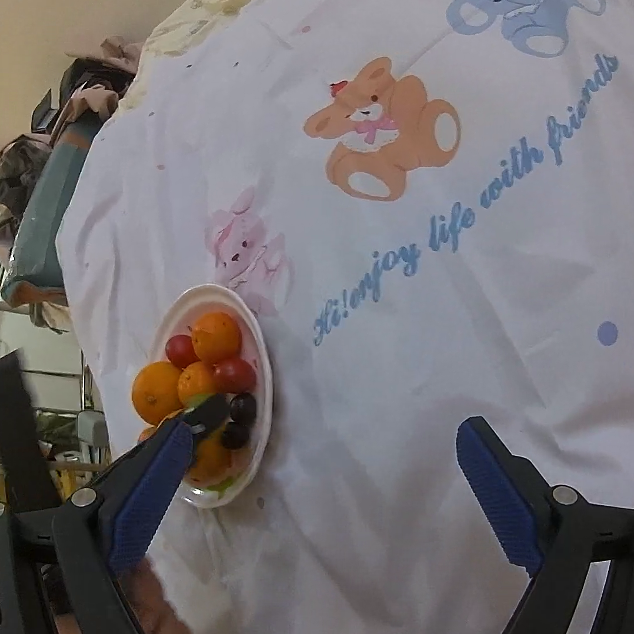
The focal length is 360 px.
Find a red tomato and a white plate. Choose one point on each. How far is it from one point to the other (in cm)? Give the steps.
Red tomato: pixel (235, 376), depth ≈ 27.4 cm
White plate: pixel (202, 299), depth ≈ 32.1 cm
Difference across the image ≈ 7.7 cm
Depth difference = 32.1 - 27.4 = 4.7 cm
Total distance = √(difference across the image² + depth difference²) = √(7.7² + 4.7²) = 9.0 cm
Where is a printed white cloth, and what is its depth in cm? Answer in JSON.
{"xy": [503, 177], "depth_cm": 17.0}
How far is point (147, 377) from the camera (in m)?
0.31
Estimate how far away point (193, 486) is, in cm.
29.0
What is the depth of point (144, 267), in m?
0.43
